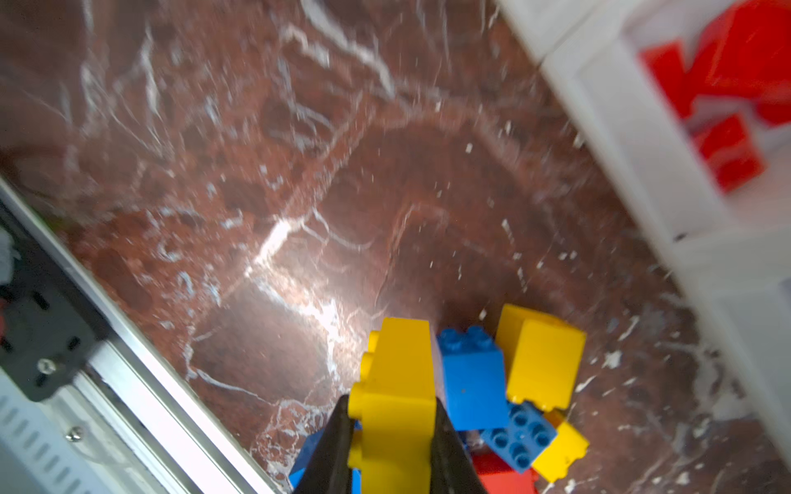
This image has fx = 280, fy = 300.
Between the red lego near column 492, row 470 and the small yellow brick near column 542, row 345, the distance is 0.083 meters.
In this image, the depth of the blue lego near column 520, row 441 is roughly 0.160 meters.
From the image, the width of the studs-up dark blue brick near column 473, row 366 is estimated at 0.032 meters.
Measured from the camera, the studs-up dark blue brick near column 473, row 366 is 0.147 meters away.
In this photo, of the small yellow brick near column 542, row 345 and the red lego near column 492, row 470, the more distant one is the red lego.
